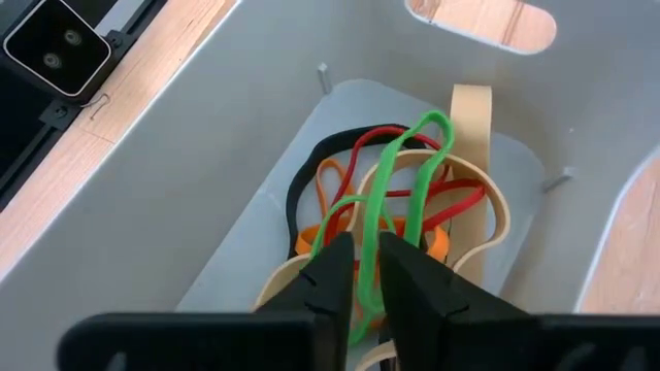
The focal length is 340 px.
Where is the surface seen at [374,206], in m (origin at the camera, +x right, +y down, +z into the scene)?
(0.015, 0.007, 0.115)

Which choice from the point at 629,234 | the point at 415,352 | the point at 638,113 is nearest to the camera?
the point at 415,352

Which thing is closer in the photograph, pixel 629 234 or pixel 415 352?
pixel 415 352

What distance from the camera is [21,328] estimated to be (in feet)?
0.318

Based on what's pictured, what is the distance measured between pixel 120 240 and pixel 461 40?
0.150 meters

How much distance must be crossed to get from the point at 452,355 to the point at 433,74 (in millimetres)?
133

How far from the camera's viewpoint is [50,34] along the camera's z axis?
0.609ft

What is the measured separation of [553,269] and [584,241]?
0.050 feet

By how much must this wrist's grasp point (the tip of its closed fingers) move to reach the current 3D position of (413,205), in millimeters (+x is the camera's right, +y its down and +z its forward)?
(19, -12, 11)

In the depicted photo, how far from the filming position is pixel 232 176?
0.516ft

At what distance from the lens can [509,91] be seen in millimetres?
141

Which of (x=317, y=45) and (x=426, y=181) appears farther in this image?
(x=317, y=45)

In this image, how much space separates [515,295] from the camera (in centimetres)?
13.2

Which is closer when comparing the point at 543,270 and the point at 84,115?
the point at 543,270

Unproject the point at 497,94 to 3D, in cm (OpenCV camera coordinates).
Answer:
(7.3, -4.1, 14.6)

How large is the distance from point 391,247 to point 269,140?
9.9cm

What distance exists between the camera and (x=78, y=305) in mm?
112

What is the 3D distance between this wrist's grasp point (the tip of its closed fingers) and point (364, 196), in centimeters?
2.3

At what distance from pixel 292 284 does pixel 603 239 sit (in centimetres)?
8.8

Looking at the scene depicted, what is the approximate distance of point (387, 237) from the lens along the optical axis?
0.331 ft

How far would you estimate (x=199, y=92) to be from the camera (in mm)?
120

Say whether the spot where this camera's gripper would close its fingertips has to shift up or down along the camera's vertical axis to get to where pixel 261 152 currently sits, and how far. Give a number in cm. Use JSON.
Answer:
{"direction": "up", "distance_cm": 3.6}

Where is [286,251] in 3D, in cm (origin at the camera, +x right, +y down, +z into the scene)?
(-2.2, 3.2, 16.3)

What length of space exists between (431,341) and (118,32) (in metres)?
0.270

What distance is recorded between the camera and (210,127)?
0.432 ft

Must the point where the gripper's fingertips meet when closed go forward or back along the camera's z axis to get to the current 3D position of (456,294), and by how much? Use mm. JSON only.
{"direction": "back", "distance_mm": 44}

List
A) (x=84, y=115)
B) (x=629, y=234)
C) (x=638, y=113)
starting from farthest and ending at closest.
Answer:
(x=84, y=115), (x=629, y=234), (x=638, y=113)
